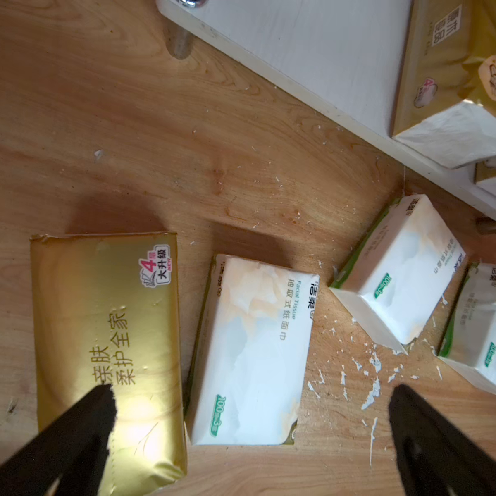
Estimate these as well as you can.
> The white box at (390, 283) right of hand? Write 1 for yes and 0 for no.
1
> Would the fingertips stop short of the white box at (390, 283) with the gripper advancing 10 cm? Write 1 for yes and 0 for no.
1
